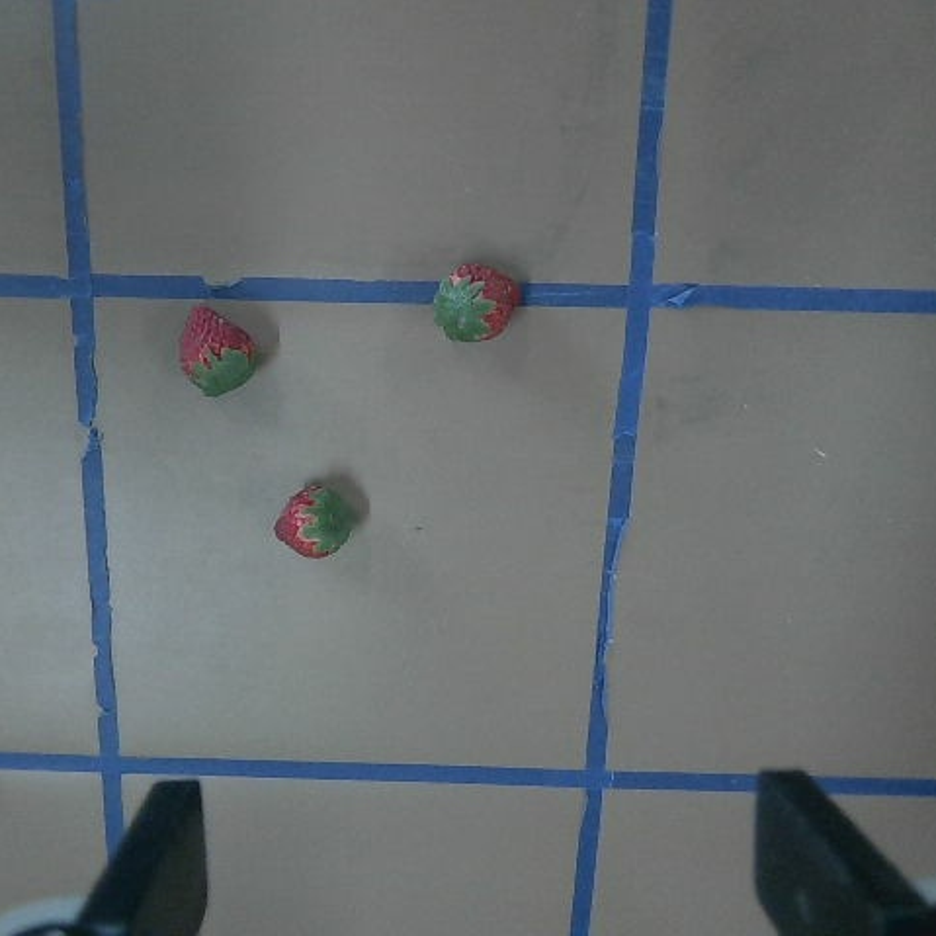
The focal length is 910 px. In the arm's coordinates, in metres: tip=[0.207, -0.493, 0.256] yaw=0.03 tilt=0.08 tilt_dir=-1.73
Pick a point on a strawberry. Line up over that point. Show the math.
Strawberry: pixel (217, 350)
Spot straight below the gripper: (445, 495)
Error right in the picture ≈ -0.093 m
Error up in the picture ≈ 0.070 m
Picture right, in the arm's axes = (cos(yaw), sin(yaw)) = (cos(0.03), sin(0.03)) = (1.000, 0.030)
Picture up, in the arm's axes = (-sin(yaw), cos(yaw)) = (-0.030, 1.000)
Move = error right * picture right + error up * picture up = -0.093 * (1.000, 0.030) + 0.070 * (-0.030, 1.000) = (-0.095, 0.067) m
Goal = tip + move = (0.207, -0.493) + (-0.095, 0.067) = (0.112, -0.426) m
Distance to move = sqrt((-0.095)^2 + 0.067^2) = 0.116 m
Lined up before the move (within 0.02 m)? 0.116 >= 0.02, so no
